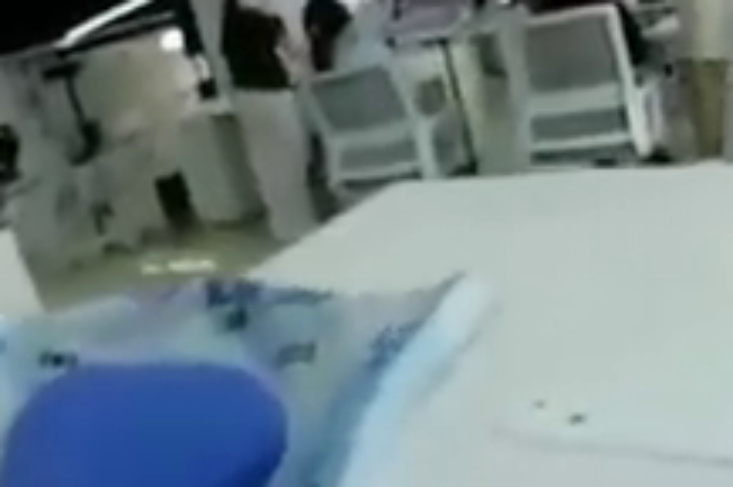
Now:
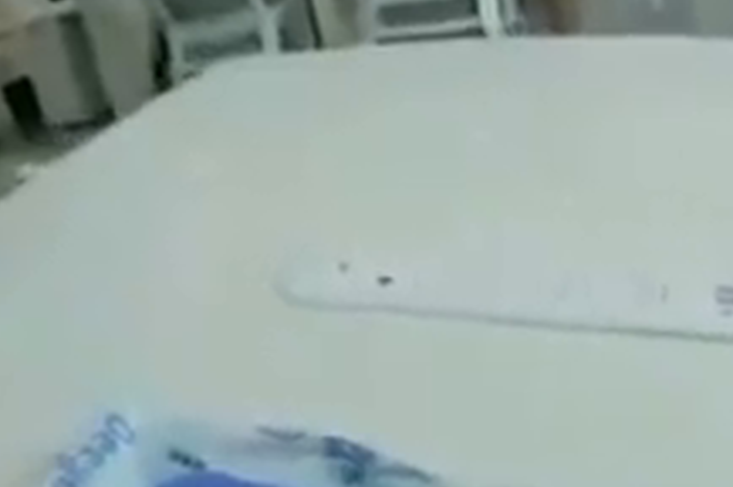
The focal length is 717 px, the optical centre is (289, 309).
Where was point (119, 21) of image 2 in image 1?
[274, 125]
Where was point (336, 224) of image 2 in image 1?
[524, 360]
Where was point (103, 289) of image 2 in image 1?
hidden
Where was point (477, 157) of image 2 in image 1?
[651, 294]
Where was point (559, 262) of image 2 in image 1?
[729, 402]
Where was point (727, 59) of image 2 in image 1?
out of view
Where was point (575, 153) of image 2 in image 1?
out of view
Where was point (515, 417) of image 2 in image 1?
out of view
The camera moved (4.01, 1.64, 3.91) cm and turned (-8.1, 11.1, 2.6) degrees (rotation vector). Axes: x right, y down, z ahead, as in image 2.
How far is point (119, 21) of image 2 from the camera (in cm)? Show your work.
Match in image 1: (274, 125)
Lens distortion: too large to triangulate
Depth by eye: about 329.1 cm
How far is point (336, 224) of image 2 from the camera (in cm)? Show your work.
Match in image 1: (524, 360)
Lens distortion: too large to triangulate
Depth by eye: about 49.9 cm
